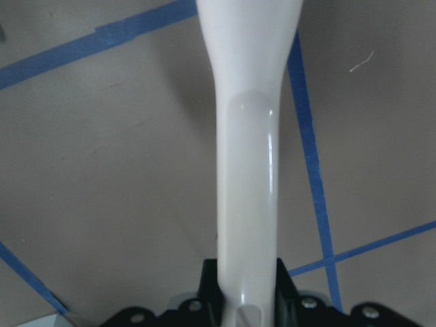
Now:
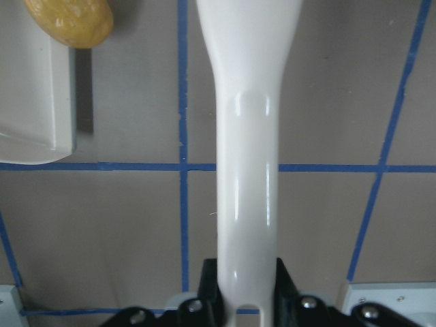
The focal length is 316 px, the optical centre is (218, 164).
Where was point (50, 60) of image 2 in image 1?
out of view
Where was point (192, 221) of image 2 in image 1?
[317, 99]
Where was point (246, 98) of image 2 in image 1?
moved
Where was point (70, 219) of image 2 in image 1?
[93, 175]
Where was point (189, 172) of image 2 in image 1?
out of view
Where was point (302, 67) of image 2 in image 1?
out of view
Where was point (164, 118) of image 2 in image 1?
out of view
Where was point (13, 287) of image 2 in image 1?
[56, 316]
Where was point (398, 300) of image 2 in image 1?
out of view
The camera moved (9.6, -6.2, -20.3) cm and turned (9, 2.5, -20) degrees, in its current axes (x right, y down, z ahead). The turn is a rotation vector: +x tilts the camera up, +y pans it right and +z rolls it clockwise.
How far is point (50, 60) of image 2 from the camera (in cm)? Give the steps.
Same point in image 1: out of view, so can't triangulate
Depth ~ 32.8 cm
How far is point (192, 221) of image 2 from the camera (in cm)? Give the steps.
Same point in image 1: (317, 99)
Lens distortion: small
Corrected for the turn = (317, 99) rotated by (-9, -2.5, 20) degrees = (309, 183)
Shift in x = 309 - 192 = 117 px
Pixels from centre = 309 - 218 = 91 px
Depth = (focal length * move right - pixels from centre * move ahead) / shift = (316 * 9.6 - 91 * (-20.3)) / 117 = (3033.6 - (-1847.3)) / 117 = 4880.9 / 117 = 41.7 cm
